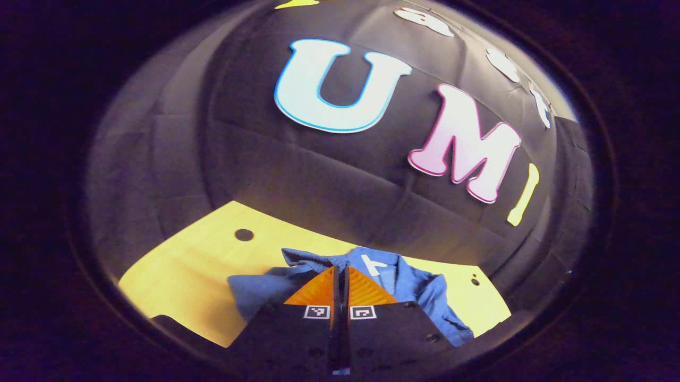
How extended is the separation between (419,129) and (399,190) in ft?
0.61

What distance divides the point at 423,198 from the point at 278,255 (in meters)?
0.42

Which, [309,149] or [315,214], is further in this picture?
[315,214]

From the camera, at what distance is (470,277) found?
0.45 metres

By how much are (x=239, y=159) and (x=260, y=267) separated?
35.2 centimetres

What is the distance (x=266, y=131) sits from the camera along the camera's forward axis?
1.287ft

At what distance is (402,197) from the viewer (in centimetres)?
43.4

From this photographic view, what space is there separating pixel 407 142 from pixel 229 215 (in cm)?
55.7

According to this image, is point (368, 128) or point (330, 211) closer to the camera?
point (368, 128)

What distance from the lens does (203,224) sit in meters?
0.36

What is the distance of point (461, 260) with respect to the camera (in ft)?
1.67

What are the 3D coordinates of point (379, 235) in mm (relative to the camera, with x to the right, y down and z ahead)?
(122, 144, 496)

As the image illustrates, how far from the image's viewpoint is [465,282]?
0.42 m

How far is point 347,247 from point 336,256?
78mm

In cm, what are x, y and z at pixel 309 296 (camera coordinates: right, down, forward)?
(-1.8, 7.3, 8.7)

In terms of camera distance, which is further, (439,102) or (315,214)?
(315,214)

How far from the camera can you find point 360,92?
330mm

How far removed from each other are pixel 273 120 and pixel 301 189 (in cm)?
22.8

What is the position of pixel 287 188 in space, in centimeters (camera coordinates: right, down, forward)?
(-14.8, -2.1, 46.5)

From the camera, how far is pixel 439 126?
0.34 metres

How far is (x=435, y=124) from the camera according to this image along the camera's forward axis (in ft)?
1.12
